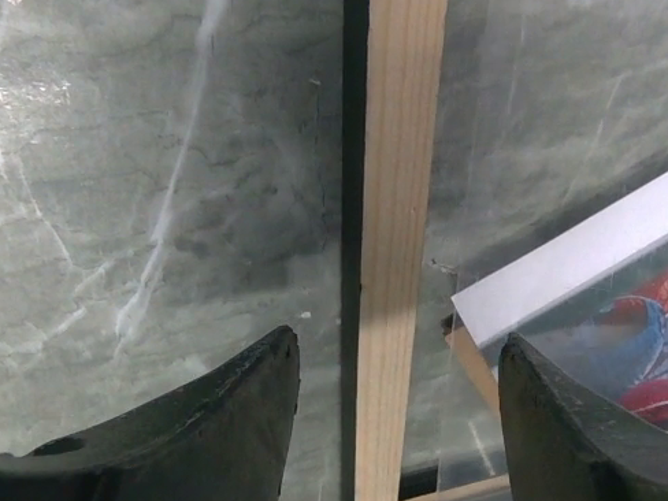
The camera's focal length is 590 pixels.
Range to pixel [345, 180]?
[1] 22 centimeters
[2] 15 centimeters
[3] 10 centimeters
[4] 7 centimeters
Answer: [2] 15 centimeters
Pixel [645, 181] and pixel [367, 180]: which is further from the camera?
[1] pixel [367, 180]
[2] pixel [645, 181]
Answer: [2] pixel [645, 181]
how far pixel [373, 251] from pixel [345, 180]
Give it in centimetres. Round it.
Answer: 2 centimeters
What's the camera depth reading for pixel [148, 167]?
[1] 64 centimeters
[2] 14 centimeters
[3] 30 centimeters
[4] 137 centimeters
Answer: [2] 14 centimeters
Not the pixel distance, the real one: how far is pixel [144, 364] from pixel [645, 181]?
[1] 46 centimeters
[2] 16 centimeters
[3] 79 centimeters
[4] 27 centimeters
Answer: [2] 16 centimeters
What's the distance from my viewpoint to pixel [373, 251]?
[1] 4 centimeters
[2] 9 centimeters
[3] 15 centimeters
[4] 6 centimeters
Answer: [3] 15 centimeters
